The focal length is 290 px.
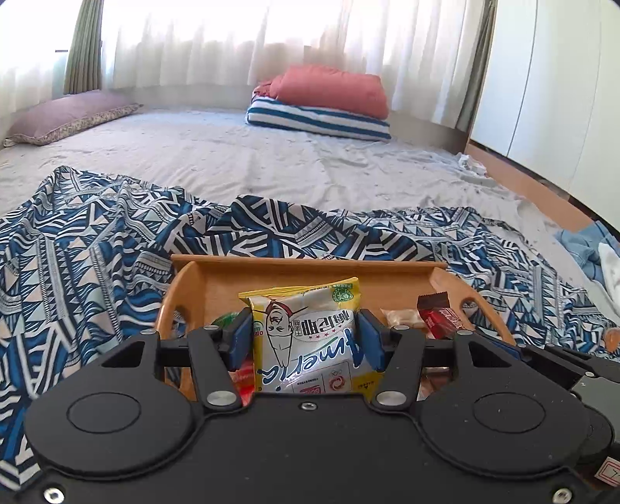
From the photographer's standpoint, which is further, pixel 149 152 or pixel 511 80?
pixel 511 80

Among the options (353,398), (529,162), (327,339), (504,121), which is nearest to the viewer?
(353,398)

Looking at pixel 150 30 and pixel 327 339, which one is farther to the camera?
pixel 150 30

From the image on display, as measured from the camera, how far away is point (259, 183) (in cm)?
59.3

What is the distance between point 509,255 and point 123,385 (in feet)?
2.241

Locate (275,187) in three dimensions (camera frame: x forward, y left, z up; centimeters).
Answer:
(59.1, 6.8, 11.9)

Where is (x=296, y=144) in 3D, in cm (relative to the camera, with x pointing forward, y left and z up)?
(92.5, 4.0, 33.2)

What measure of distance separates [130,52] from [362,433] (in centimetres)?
180.3

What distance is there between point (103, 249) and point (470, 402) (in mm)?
392

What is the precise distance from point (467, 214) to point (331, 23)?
127.5 cm

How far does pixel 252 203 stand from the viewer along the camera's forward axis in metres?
0.431

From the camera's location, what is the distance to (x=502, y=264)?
48.4 centimetres

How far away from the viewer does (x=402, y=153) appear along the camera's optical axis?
1122 millimetres

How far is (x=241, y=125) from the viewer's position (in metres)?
1.079

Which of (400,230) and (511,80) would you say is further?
(511,80)

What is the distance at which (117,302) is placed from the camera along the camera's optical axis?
0.723 ft

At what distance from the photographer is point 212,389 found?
0.205ft

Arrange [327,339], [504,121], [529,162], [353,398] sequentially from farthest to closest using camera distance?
[504,121]
[529,162]
[327,339]
[353,398]

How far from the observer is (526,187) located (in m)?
1.025

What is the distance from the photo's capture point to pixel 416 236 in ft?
1.707

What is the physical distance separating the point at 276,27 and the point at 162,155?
3.491 ft

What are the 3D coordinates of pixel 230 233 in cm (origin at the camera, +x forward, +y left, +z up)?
(38.3, 10.5, 1.5)

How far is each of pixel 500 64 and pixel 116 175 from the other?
1.753 m
